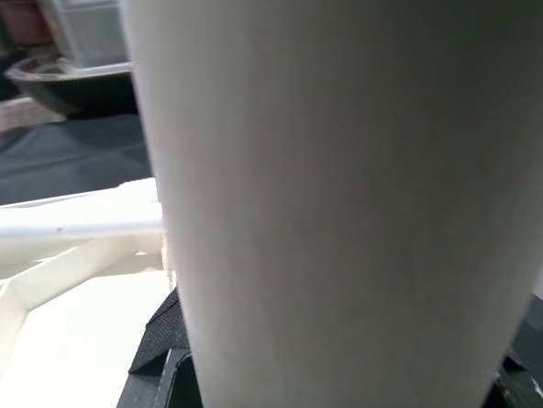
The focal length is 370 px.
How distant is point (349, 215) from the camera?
0.044 meters

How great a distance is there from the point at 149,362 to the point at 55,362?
139 millimetres

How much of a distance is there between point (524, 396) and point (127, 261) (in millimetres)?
205

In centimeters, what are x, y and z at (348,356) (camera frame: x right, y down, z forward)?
(1.1, 2.2, 5.4)

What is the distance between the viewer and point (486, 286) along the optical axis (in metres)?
0.049

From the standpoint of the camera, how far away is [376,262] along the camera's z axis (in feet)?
0.150

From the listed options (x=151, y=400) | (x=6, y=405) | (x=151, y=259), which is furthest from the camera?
(x=151, y=259)

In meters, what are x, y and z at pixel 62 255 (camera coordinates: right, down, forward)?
(-0.121, 0.030, 0.214)

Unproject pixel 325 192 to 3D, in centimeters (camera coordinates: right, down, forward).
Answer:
(0.6, -0.1, 4.3)

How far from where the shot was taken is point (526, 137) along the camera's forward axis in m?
0.041

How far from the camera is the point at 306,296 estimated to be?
0.050 m

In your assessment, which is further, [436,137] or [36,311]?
[36,311]

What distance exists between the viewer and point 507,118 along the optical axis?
1.55 inches

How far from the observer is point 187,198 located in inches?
1.95

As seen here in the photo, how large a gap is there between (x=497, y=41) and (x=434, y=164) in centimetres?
1.3

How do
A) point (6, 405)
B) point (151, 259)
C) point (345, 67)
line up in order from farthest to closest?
1. point (151, 259)
2. point (6, 405)
3. point (345, 67)

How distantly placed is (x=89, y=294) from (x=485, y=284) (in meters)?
0.203

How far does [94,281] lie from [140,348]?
164 mm

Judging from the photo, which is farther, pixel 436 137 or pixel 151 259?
pixel 151 259

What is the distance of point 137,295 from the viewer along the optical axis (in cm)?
19.9

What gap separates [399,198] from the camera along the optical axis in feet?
0.138

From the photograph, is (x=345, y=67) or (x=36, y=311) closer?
(x=345, y=67)
